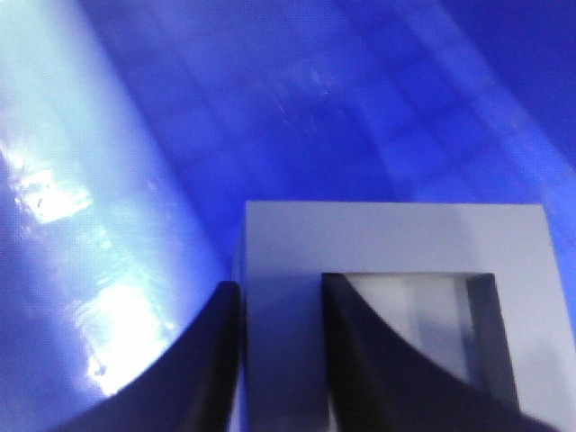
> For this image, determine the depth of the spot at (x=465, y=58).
Its depth is about 0.245 m.
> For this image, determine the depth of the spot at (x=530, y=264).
Its depth is about 0.122 m.
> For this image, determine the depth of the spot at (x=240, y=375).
Its depth is about 0.118 m.
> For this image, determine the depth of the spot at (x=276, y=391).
Its depth is about 0.104 m.
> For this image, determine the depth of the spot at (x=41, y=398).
Its depth is about 0.166 m.
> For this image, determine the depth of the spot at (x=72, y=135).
Its depth is about 0.204 m.
